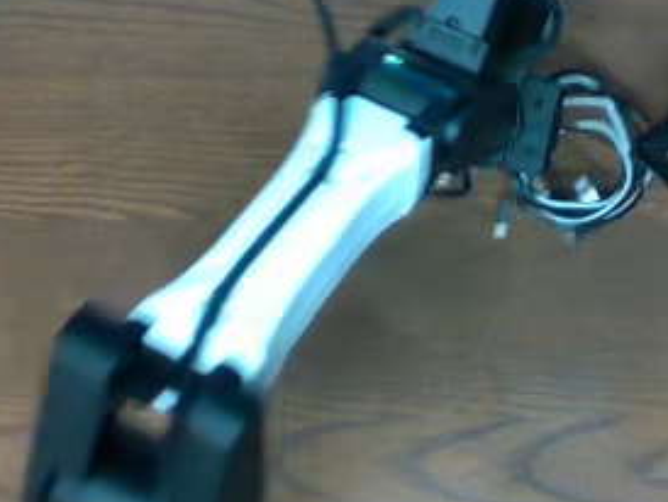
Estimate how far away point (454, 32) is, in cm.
64.3
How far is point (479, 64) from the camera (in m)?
0.641
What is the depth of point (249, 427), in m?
0.455
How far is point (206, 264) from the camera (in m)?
0.502
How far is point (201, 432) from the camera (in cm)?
45.9
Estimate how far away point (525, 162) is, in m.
0.759
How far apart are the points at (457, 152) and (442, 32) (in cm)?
8.1
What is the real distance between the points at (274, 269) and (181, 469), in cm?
9.8
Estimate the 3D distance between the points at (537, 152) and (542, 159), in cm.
0.6
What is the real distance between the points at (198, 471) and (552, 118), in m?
0.385
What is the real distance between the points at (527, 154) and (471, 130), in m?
0.145
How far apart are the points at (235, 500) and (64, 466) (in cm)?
8.3
